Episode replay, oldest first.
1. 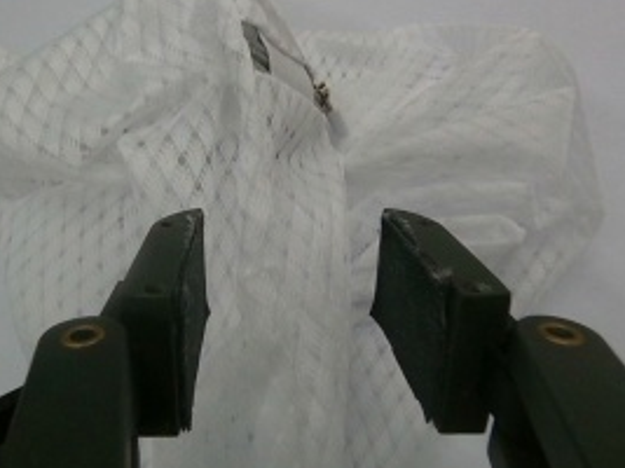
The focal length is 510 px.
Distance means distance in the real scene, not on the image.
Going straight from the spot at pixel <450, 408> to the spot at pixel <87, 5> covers 279 millimetres.
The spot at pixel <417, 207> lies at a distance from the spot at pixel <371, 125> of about 35 millimetres.
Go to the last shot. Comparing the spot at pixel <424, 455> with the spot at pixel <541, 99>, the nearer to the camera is the spot at pixel <424, 455>.
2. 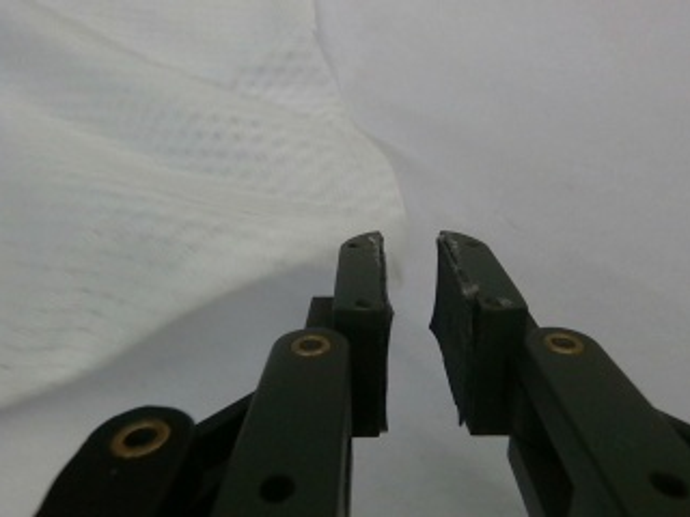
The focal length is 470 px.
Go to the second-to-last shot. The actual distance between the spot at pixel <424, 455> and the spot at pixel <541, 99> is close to 128 millimetres.
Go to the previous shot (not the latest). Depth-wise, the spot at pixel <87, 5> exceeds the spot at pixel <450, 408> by 186 millimetres.
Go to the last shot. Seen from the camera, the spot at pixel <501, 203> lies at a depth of 161 millimetres.
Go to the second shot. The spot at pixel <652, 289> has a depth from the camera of 137 millimetres.
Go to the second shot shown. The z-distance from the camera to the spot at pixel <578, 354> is 66 millimetres.
